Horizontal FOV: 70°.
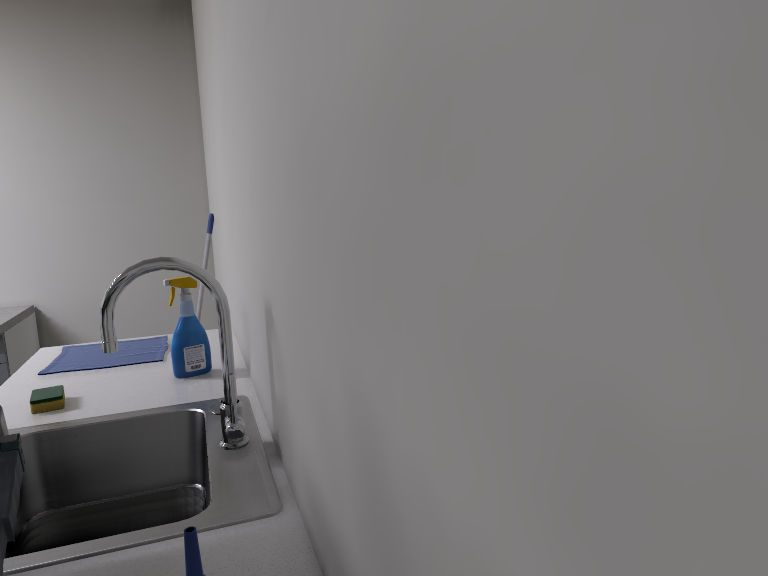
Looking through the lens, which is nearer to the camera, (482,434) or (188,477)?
(482,434)

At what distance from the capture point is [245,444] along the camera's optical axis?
39.80 inches

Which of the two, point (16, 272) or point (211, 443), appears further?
point (16, 272)

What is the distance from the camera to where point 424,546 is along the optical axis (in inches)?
12.85

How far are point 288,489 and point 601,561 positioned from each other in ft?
2.464

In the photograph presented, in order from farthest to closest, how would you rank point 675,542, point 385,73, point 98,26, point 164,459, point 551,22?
point 98,26
point 164,459
point 385,73
point 551,22
point 675,542

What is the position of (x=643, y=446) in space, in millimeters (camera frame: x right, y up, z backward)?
(74, -45, -154)

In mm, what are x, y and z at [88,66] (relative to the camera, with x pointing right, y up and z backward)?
(-1568, 1175, -2890)

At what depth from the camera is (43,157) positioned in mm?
2878

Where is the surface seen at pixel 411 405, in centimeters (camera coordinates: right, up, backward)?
(1.6, -7.0, -32.6)

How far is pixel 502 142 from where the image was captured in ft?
0.685

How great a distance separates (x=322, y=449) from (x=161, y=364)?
1135mm

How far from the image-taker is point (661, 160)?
0.459ft

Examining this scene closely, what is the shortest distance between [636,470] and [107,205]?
330.9 cm

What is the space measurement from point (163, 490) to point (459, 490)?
112.1cm

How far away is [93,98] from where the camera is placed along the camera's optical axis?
2918 millimetres

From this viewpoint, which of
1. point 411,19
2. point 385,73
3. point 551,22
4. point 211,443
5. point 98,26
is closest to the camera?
point 551,22

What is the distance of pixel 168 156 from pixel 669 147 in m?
3.289

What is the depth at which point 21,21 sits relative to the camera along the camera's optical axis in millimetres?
2766

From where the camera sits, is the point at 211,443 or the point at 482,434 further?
the point at 211,443

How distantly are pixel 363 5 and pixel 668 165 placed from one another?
0.268 m

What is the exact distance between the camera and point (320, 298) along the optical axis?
0.540 metres

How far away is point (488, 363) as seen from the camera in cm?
23.4
